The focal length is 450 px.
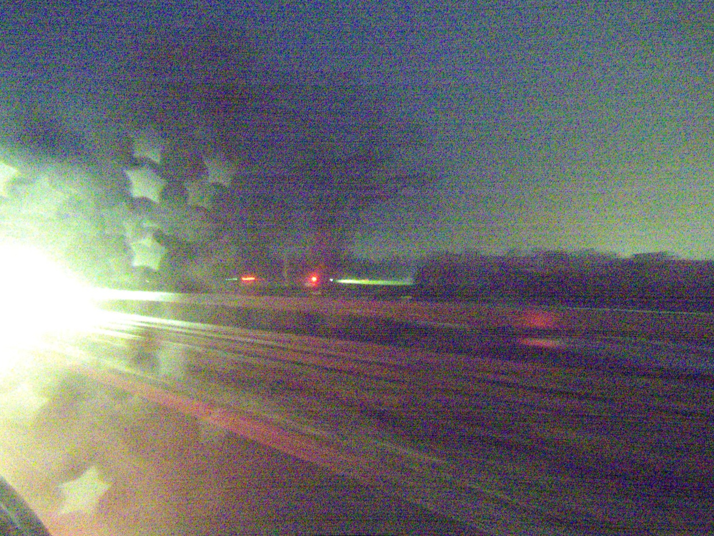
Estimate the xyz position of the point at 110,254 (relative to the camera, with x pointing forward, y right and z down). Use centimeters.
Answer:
(3075, -1716, -90)

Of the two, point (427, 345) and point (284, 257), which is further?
point (284, 257)

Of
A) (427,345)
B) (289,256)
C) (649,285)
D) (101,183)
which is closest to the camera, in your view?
(101,183)

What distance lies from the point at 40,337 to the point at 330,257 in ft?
35.9

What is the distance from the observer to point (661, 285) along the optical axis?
183 ft

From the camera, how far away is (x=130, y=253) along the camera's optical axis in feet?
97.7

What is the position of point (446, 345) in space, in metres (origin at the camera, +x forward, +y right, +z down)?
(17.63, 3.53, 2.98)

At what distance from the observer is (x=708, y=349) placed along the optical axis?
9.20ft

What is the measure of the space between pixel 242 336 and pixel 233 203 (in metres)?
4.67

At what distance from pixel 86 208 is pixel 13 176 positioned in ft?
51.6

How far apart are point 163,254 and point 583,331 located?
3283 centimetres

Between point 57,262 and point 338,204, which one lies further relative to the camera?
point 57,262

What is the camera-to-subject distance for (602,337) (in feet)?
10.7

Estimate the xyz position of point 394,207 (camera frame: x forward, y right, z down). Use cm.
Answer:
(1783, 148, -237)

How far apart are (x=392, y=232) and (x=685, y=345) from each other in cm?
1534

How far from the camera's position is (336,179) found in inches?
750

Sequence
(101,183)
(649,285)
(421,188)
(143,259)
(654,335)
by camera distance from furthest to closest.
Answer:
(649,285), (143,259), (421,188), (101,183), (654,335)

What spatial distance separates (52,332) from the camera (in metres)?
11.1

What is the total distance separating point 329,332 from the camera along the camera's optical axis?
2145 cm

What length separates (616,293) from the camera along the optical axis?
6367cm

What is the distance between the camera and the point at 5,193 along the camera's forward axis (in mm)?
30453

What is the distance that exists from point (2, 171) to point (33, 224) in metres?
4.08
